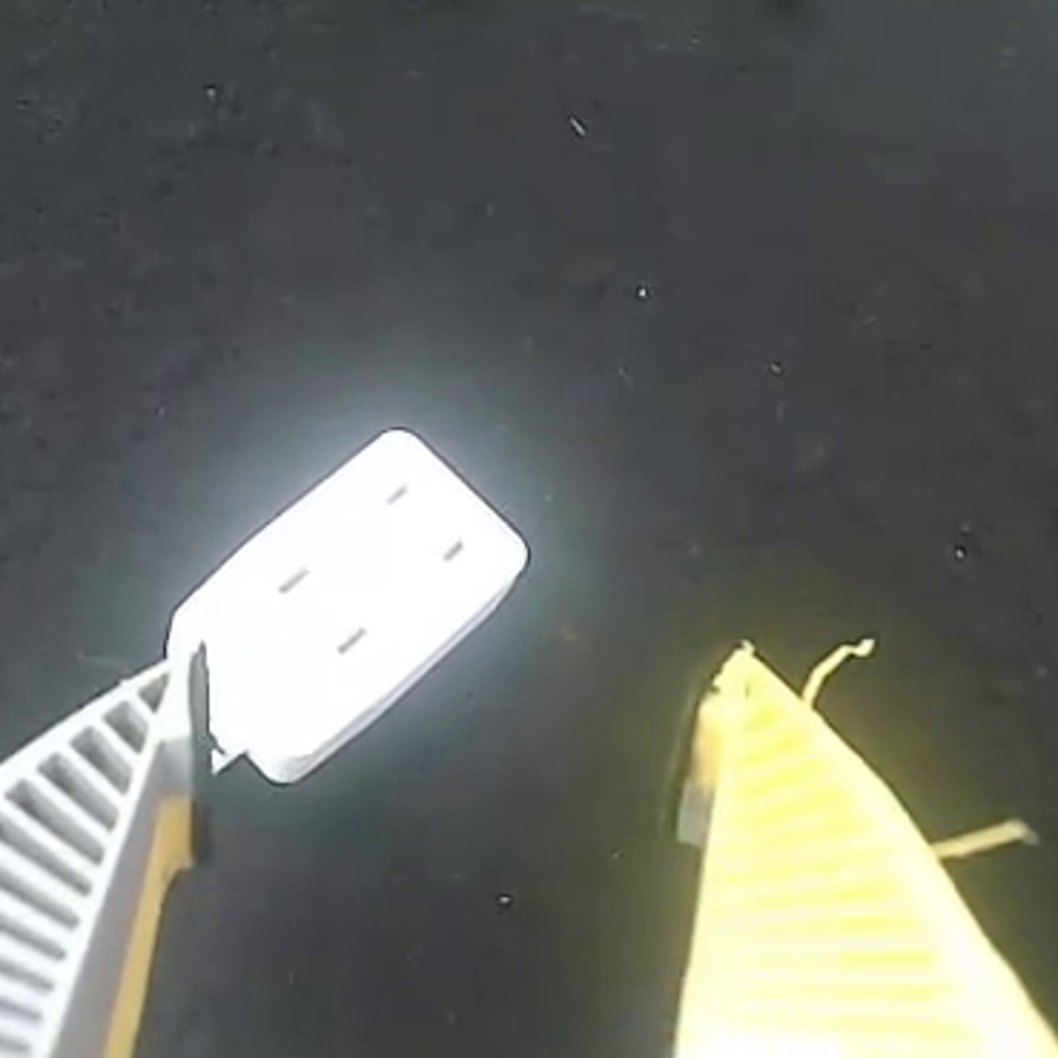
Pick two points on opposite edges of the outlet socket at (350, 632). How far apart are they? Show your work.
Physical size: about 3.1 cm
Endpoints: (258, 530), (404, 692)
Size in pixels = sqrt((404 - 258)^2 + (692 - 530)^2) = 218 px
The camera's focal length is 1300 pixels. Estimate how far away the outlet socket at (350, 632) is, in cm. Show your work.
Depth = focal length * physical size / size in pixels = 1300 * 3.1 / 218 = 18.5 cm
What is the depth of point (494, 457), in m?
0.23
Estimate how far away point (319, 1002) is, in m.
0.18
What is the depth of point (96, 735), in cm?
11.2
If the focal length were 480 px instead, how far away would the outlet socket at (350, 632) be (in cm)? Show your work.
Depth = focal length * physical size / size in pixels = 480 * 3.1 / 218 = 6.8 cm
